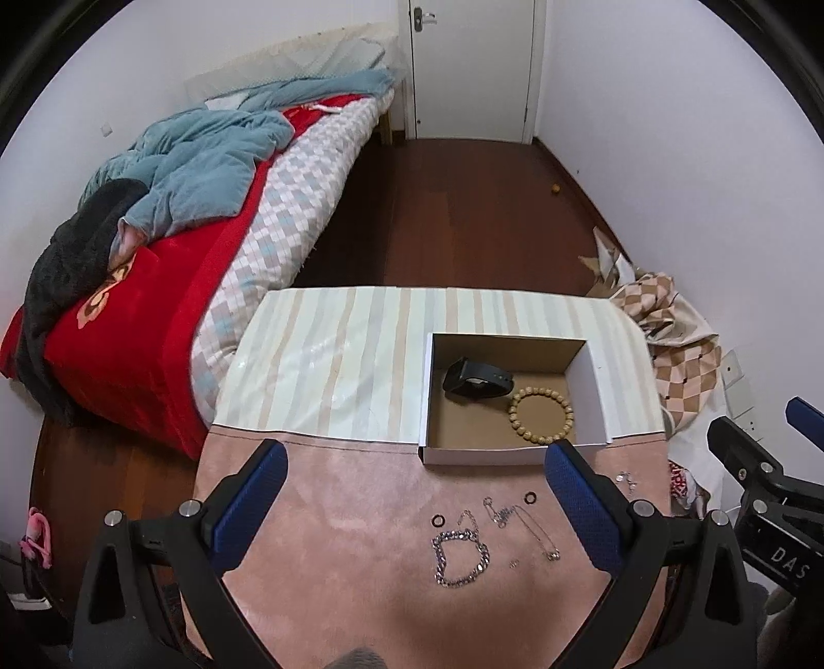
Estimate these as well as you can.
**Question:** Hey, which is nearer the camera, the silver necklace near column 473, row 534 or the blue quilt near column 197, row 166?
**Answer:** The silver necklace is closer.

